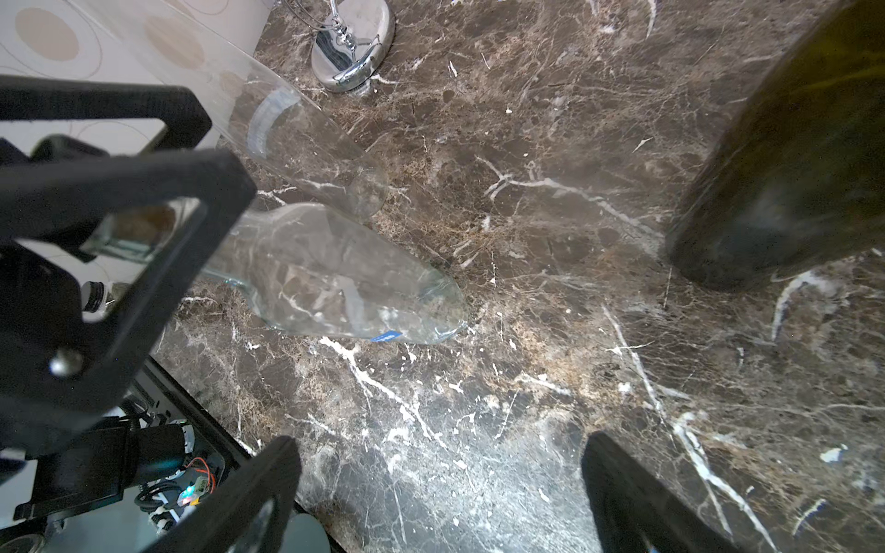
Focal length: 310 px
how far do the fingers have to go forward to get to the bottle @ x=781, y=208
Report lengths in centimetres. 6.4 centimetres
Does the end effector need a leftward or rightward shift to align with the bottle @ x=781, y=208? right
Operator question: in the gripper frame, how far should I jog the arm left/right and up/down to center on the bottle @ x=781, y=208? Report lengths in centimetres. 13.9 centimetres right and 5.4 centimetres up
